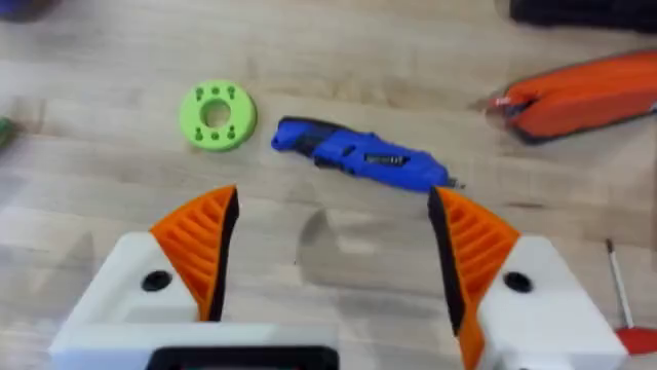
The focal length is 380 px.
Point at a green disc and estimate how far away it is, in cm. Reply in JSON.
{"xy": [218, 91], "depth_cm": 46.2}
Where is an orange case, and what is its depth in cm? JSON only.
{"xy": [598, 93], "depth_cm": 37.7}
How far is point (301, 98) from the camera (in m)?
0.471
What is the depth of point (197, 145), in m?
0.443
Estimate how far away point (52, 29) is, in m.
0.489
